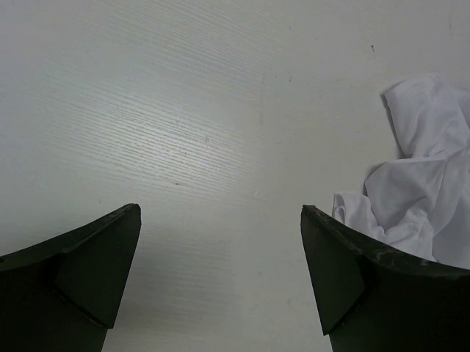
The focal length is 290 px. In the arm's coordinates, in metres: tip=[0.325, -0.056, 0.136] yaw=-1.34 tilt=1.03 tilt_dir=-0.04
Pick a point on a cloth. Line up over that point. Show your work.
Cloth: pixel (413, 209)
Spot straight below the gripper: (168, 208)
Gap right in the image ≈ 0.253 m
Gap up in the image ≈ -0.002 m
Image right, in the arm's axes = (cos(yaw), sin(yaw)) = (cos(-1.34), sin(-1.34)) = (0.229, -0.973)
Image up, in the arm's axes = (-sin(yaw), cos(yaw)) = (0.973, 0.229)
Move = gap right × image right + gap up × image up = 0.253 × (0.229, -0.973) + (-0.002) × (0.973, 0.229) = (0.056, -0.247) m
Target = tip + move = (0.325, -0.056) + (0.056, -0.247) = (0.381, -0.303) m
Distance to move = √(0.056² + (-0.247)²) = 0.253 m
Lined up to begin with (within 0.02 m)? 0.253 ≥ 0.02, so no
